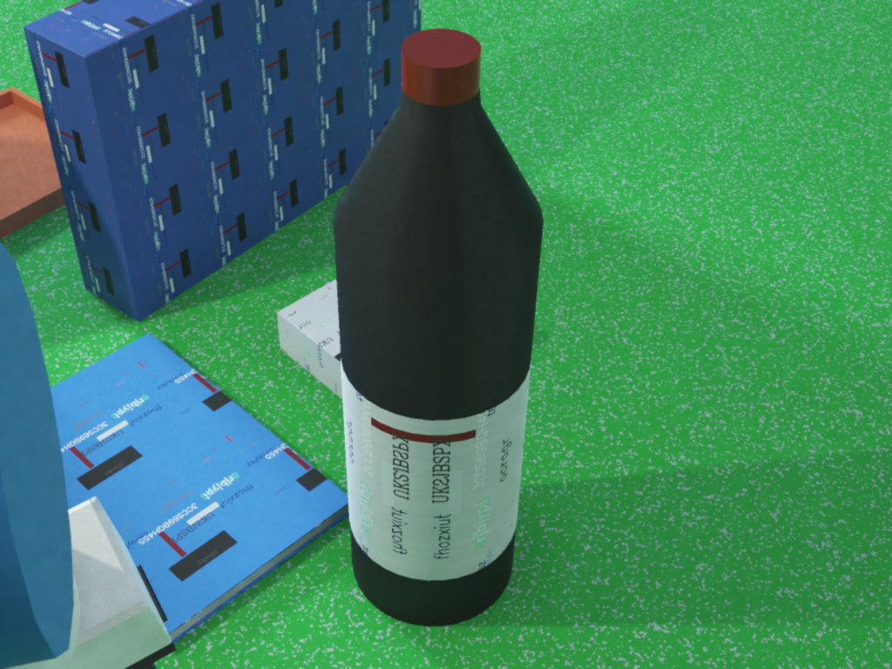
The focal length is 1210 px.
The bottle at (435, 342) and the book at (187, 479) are 25 cm apart.
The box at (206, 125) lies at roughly 77 cm from the camera.
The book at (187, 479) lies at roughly 69 cm from the camera.
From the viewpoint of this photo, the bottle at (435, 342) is 49 cm away.
